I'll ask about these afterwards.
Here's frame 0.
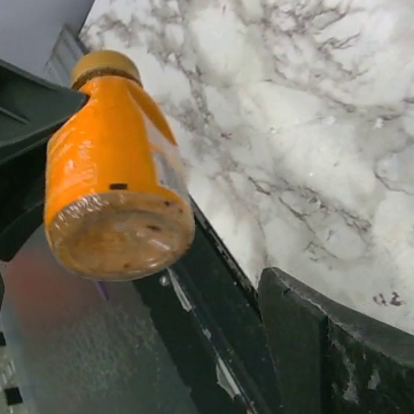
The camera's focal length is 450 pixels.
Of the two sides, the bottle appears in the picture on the left.
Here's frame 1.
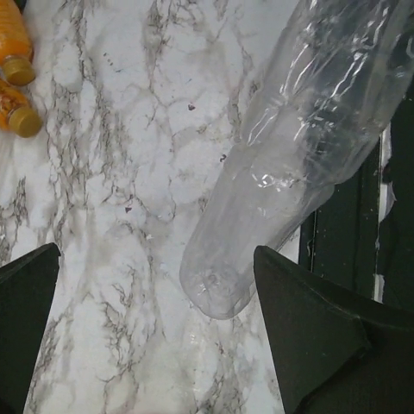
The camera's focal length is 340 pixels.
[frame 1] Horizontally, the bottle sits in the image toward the right.
